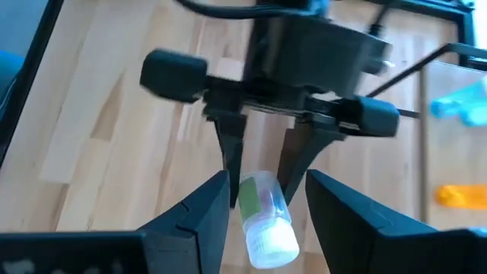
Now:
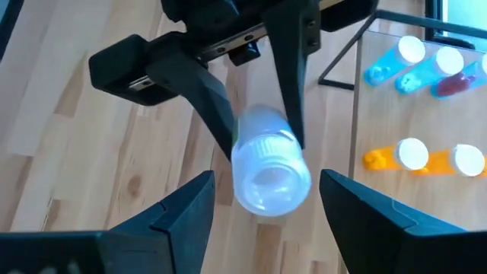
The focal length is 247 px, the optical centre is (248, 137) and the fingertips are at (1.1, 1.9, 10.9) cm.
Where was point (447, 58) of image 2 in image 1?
out of view
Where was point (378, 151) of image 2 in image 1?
[453, 187]
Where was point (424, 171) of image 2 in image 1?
out of view
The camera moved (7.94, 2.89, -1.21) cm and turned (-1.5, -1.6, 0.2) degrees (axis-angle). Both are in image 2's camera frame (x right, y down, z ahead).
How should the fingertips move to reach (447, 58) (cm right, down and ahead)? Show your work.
Match in image 1: out of view, so can't triangulate
Depth by eye ≈ 22.4 cm
Right of the camera ≈ 18.4 cm
Down from the camera ≈ -7.2 cm
Offset = (right, down, depth) - fingertips = (18.4, -7.2, 22.4) - (1.1, 1.9, 10.9) = (17.3, -9.1, 11.5) cm
Is that point where the fingertips would close? no
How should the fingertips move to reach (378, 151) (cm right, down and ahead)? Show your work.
Match in image 1: (453, 187)
Lens distortion: small
Without the rotation = (453, 187) rotated by (1.5, 1.6, -0.2) degrees = (464, 181)
Disparity in x = 464 - 378 = 86 px
Pixels from centre = 464 - 248 = 216 px
Depth = (focal length × move right - pixels from centre × move ahead) / disparity = (247 × 7.94 - 216 × (-1.21)) / 86 = (1961.18 - (-261.36)) / 86 = 2222.54 / 86 = 25.8 cm
Right of the camera ≈ 13.7 cm
Down from the camera ≈ 1.6 cm
Offset = (right, down, depth) - fingertips = (13.7, 1.6, 25.8) - (1.1, 1.9, 10.9) = (12.6, -0.3, 14.9) cm
Is that point where the fingertips would close? no
